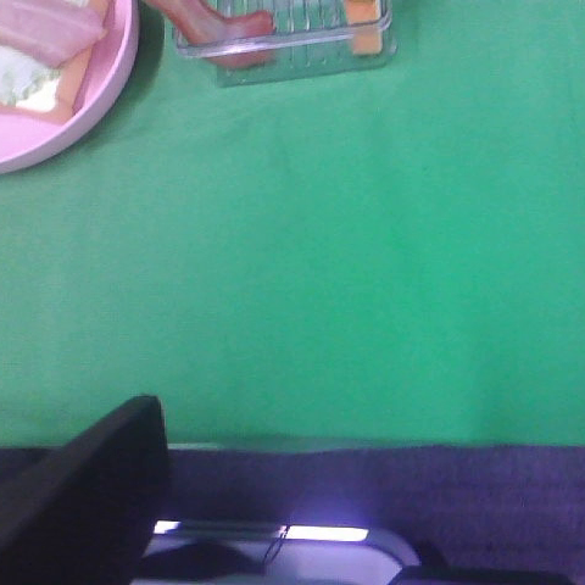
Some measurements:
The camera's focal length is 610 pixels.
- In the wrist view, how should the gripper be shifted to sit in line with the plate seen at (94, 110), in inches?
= 6.9 left and 1.3 up
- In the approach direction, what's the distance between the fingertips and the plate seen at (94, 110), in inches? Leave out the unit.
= 12.2
